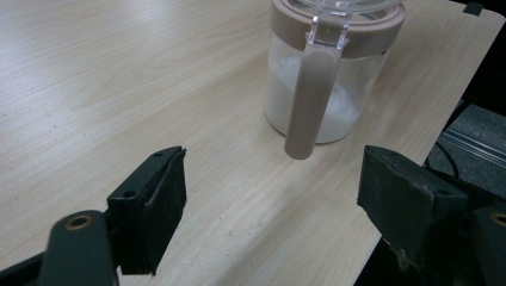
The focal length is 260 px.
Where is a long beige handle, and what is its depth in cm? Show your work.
Location: (320, 60)
Edges: (293, 98), (326, 106)
Size in pixels = √((326 − 293)² + (106 − 98)²) = 34 px
True size ≈ 1.7 cm
Distance = focal length × true size / size in pixels = 260 × 1.7 / 34 = 13.0 cm
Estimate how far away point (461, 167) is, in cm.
100.2
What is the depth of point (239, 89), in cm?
24.2
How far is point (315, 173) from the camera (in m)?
0.183
